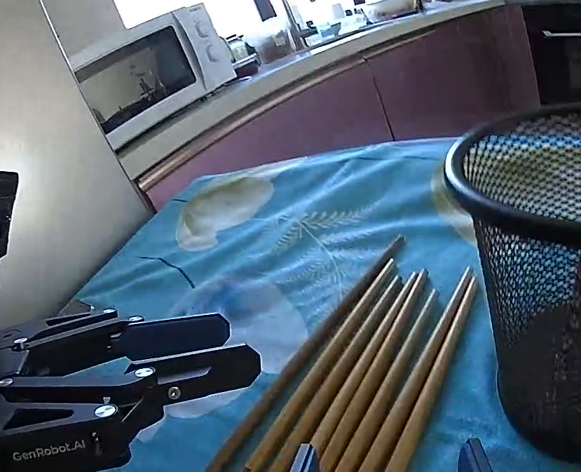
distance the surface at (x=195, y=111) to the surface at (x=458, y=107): 44.6 inches.
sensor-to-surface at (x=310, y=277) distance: 10.9 inches.
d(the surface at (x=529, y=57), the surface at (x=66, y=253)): 90.4 inches.
